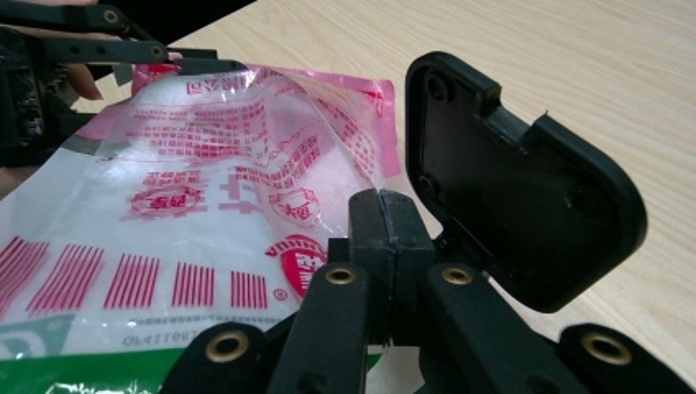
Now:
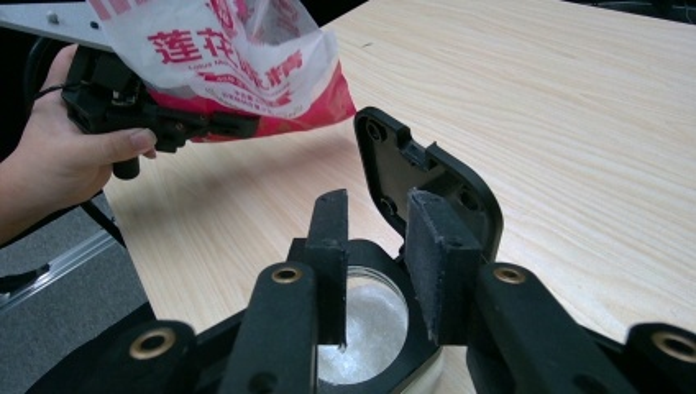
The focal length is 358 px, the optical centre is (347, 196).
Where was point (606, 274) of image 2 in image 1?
[652, 276]
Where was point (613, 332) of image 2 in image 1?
[657, 342]
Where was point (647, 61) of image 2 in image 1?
out of view
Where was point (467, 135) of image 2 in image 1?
hidden
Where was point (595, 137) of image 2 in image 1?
[647, 115]
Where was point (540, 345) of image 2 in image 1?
on the gripper
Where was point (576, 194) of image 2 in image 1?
hidden
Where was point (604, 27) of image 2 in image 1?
out of view
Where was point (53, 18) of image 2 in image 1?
out of view
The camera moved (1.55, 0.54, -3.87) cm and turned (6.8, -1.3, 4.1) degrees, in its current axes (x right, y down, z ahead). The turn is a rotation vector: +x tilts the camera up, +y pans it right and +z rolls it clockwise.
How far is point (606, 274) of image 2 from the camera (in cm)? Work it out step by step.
Match in image 1: (652, 276)
Lens distortion: small
Without the rotation = (652, 276) rotated by (-6.8, 1.3, -4.1) degrees = (683, 300)
Parallax in x = 683 - 606 = 77 px
Pixels from centre = 683 - 347 = 336 px
Depth = (focal length * move right - pixels from centre * move ahead) / parallax = (358 * 1.55 - 336 * (-3.87)) / 77 = (554.9 - (-1300.32)) / 77 = 1855.22 / 77 = 24.1 cm
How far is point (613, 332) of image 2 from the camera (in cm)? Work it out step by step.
Match in image 1: (657, 342)
Lens distortion: small
Without the rotation = (657, 342) rotated by (-6.8, 1.3, -4.1) degrees = (701, 373)
Parallax in x = 701 - 613 = 88 px
Pixels from centre = 701 - 347 = 354 px
Depth = (focal length * move right - pixels from centre * move ahead) / parallax = (358 * 1.55 - 354 * (-3.87)) / 88 = (554.9 - (-1369.98)) / 88 = 1924.88 / 88 = 21.9 cm
